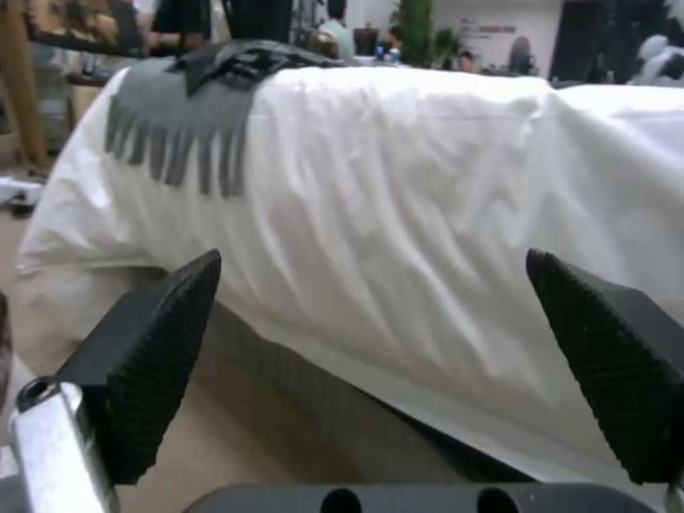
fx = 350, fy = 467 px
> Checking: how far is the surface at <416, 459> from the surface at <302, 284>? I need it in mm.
274 millimeters
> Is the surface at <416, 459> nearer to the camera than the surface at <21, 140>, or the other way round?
The surface at <416, 459>
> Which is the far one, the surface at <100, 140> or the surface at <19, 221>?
The surface at <19, 221>
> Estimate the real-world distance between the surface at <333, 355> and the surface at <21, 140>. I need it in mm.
2270 millimeters
